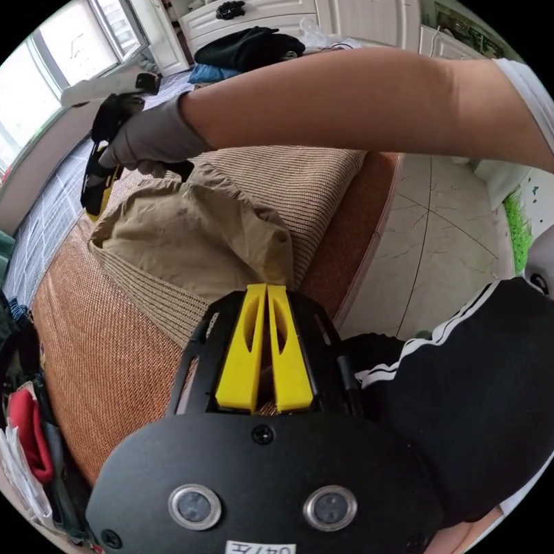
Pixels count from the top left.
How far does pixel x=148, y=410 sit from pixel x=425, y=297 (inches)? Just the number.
68.3

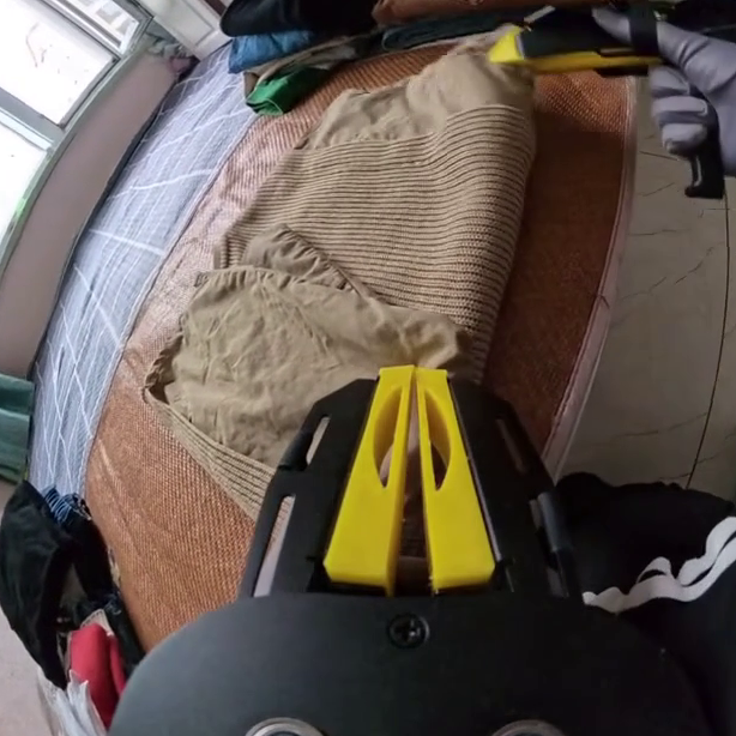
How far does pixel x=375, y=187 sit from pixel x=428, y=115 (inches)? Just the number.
7.2

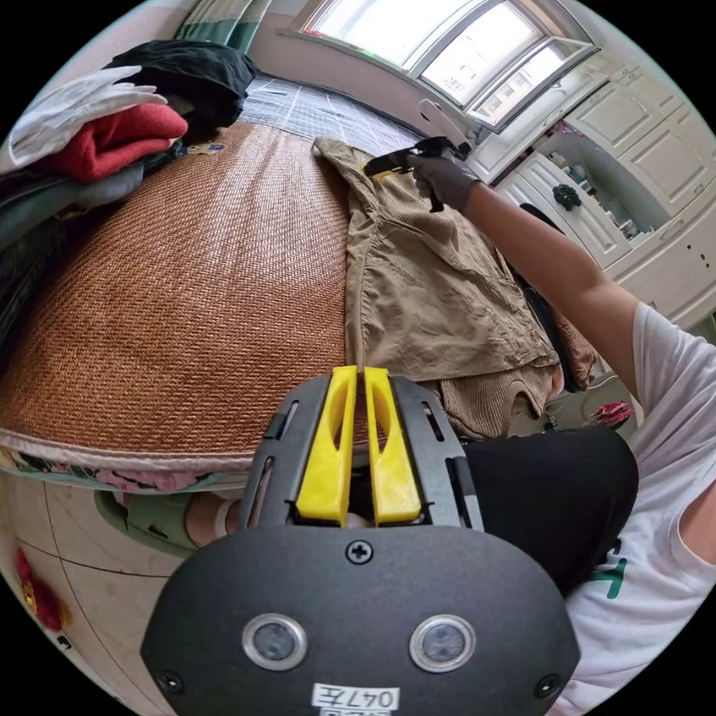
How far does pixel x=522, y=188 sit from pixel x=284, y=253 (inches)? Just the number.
133.4

